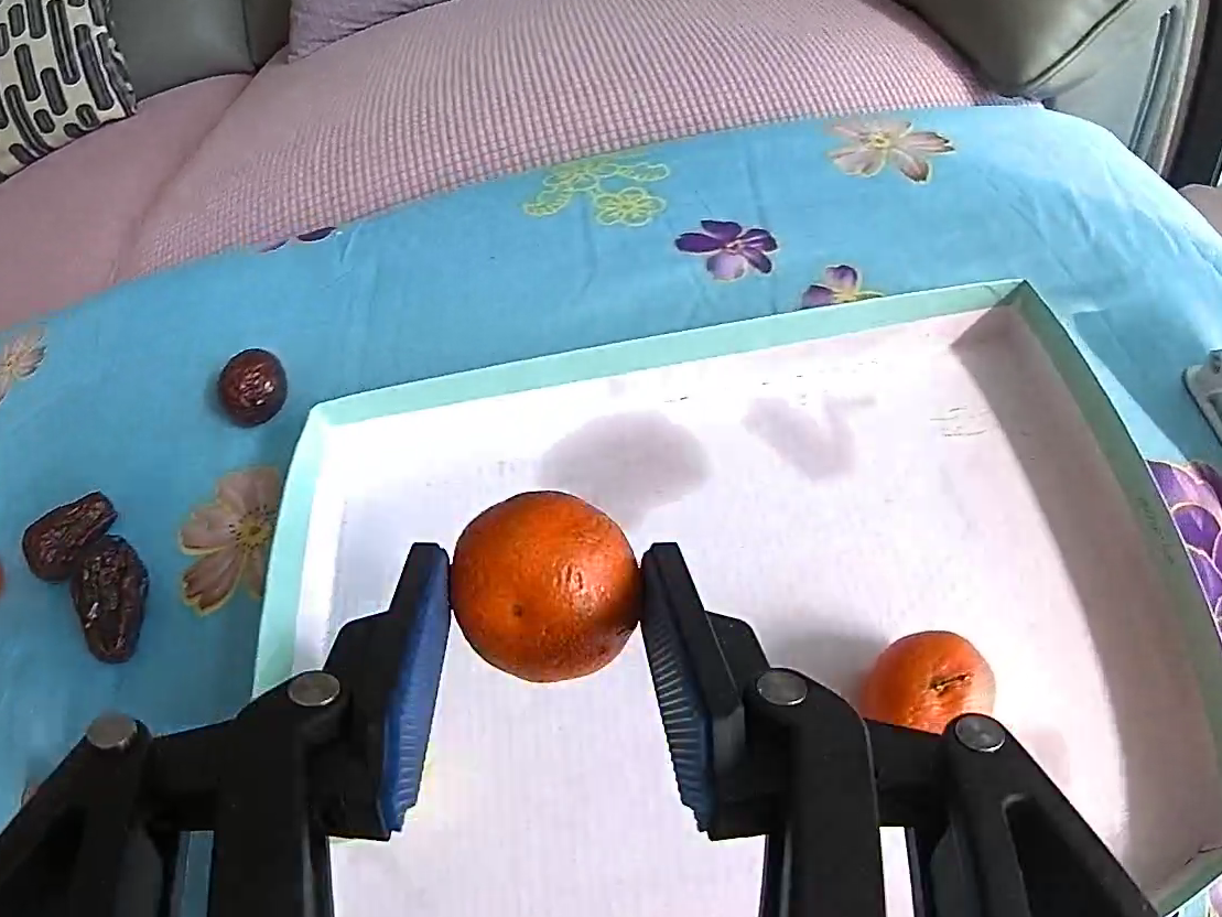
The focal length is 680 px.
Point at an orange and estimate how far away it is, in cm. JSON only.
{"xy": [543, 578], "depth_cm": 10.5}
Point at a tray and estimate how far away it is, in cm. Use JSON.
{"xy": [862, 474], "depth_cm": 21.4}
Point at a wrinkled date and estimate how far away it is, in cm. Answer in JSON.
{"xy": [54, 543], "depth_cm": 25.2}
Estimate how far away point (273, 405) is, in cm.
29.3
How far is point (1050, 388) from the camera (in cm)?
20.4
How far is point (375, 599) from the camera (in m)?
0.22
